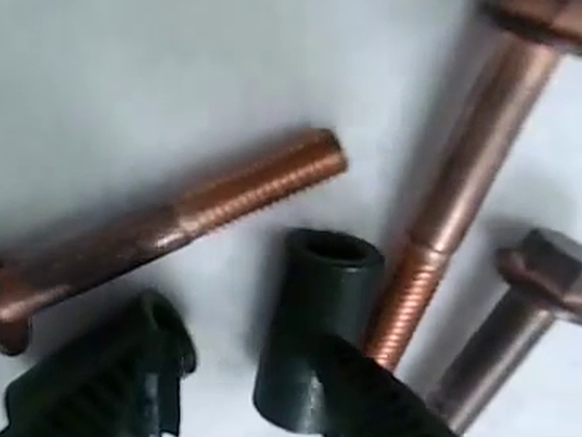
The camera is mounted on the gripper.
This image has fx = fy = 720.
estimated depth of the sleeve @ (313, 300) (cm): 12.1
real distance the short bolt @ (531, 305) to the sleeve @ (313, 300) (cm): 3.6
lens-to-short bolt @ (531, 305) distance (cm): 12.4
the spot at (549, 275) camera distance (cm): 11.9
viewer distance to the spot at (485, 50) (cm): 11.9
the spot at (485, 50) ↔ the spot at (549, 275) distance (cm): 3.7
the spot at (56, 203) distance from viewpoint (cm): 12.4
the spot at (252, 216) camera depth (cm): 12.7
